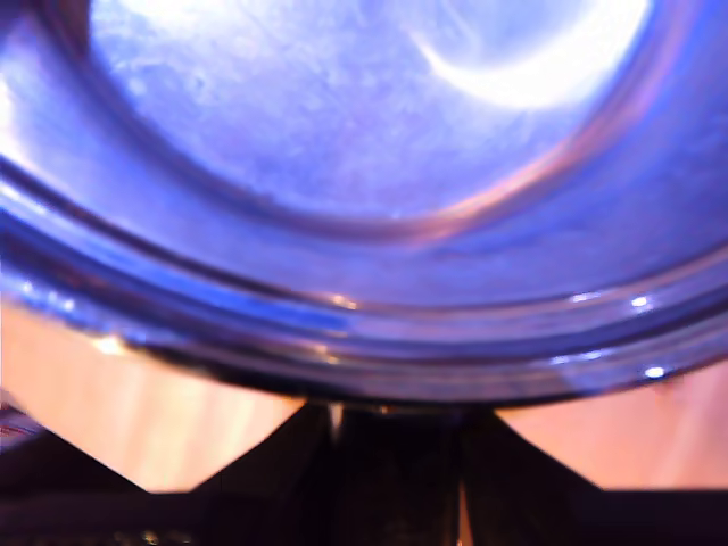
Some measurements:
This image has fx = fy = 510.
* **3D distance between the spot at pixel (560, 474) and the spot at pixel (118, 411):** 0.29 m
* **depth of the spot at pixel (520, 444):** 0.09 m
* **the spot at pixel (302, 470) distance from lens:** 0.09 m
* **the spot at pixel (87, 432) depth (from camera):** 0.31 m
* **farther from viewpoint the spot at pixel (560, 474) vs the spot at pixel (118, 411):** The spot at pixel (118, 411)
